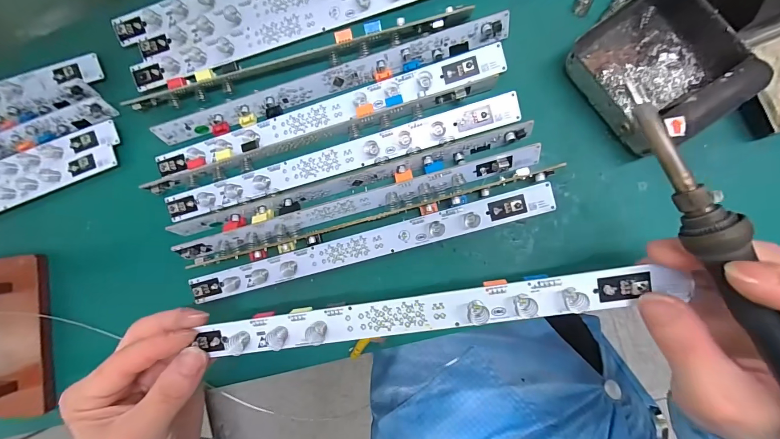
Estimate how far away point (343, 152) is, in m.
0.27
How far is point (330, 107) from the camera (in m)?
0.27
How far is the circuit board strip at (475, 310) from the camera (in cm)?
19.8
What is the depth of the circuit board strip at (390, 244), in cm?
26.9
